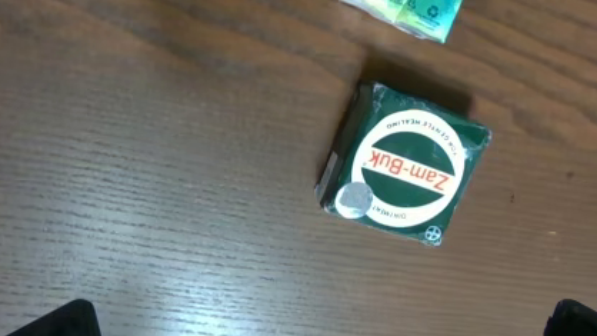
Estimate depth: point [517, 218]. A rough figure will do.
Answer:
Around 26 centimeters.
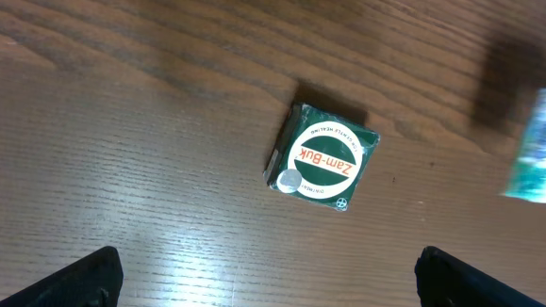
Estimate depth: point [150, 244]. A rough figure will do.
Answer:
Around 22 centimeters.
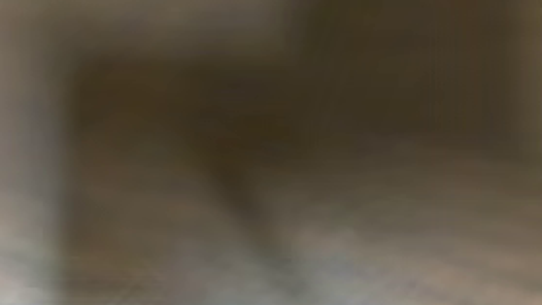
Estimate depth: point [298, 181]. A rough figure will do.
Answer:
Around 16 centimeters.
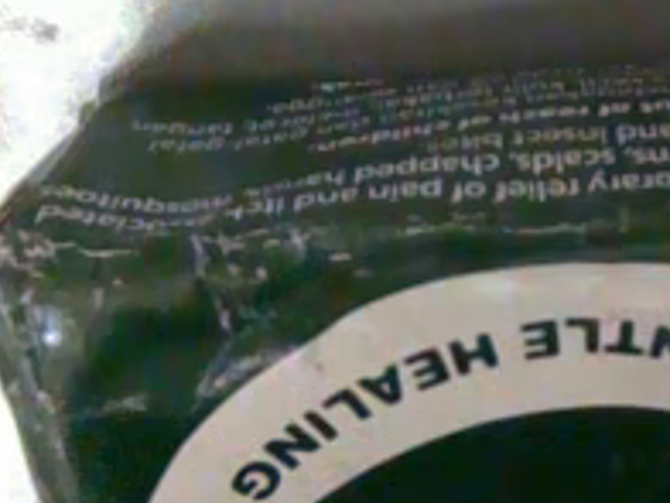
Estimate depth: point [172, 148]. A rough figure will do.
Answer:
Around 7 centimeters.
